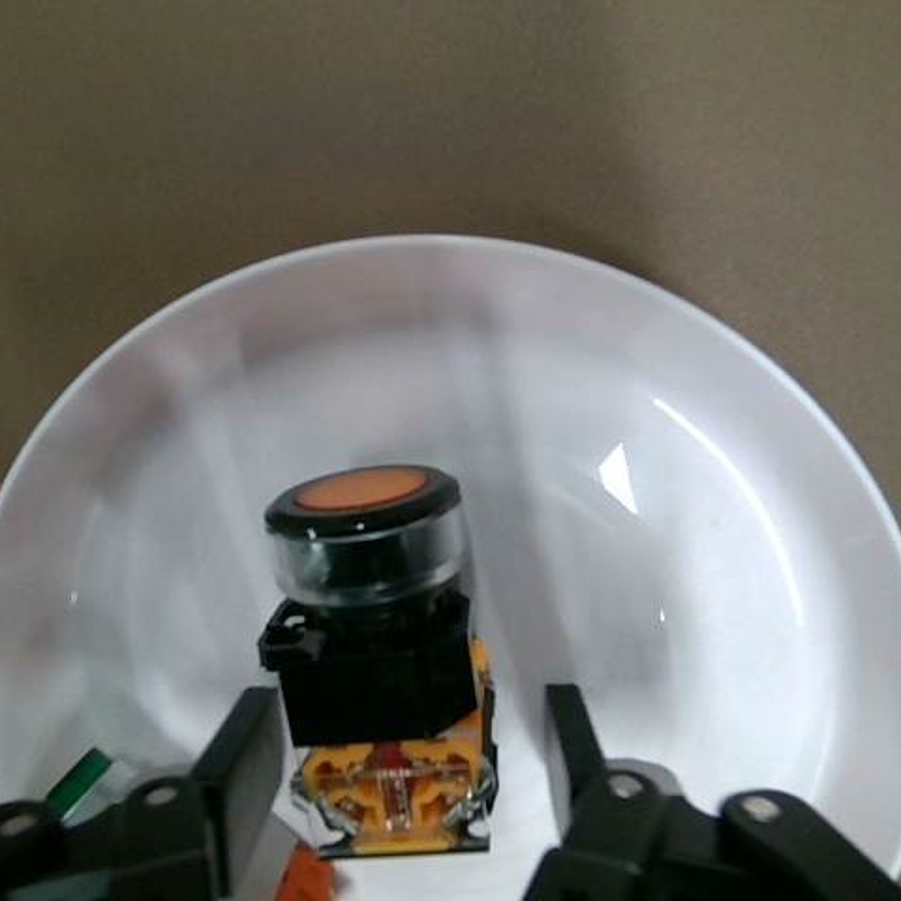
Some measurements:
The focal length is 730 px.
- Should the hand be moved left or right to match up with the pink plate at pixel <736, 564>?
[a] right [b] left
- a
- The switch at pixel <368, 618>, left or right of the fingertips, and how much?
- Left 5 mm
- The switch at pixel <368, 618>: how far above or below the gripper axis, as the wrist camera sees it?
[a] down 37 mm [b] up 37 mm
- b
- Per the end effector's camera, does it need to go up or down to point at the pink plate at pixel <736, 564>?
[a] down [b] up
- b
